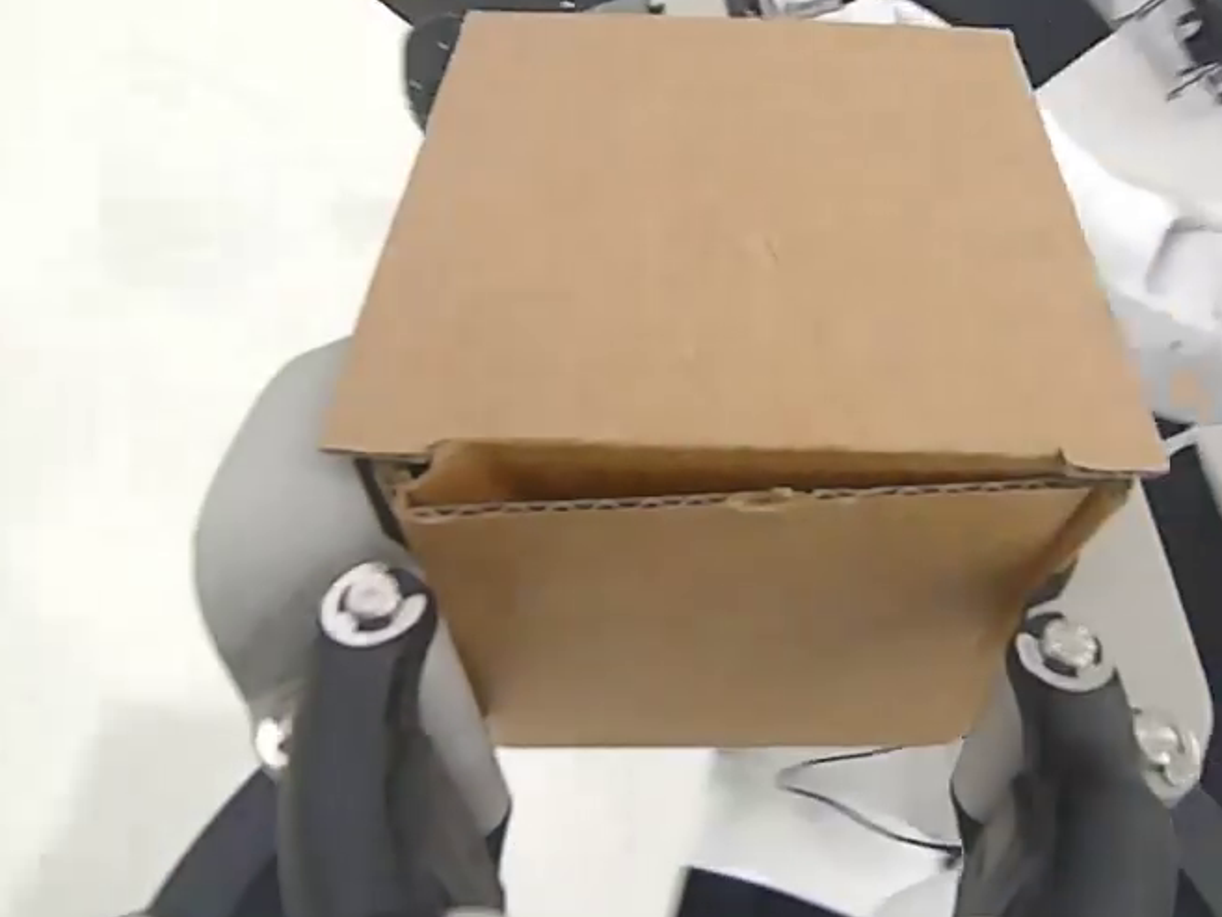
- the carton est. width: 84 mm
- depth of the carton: 95 mm
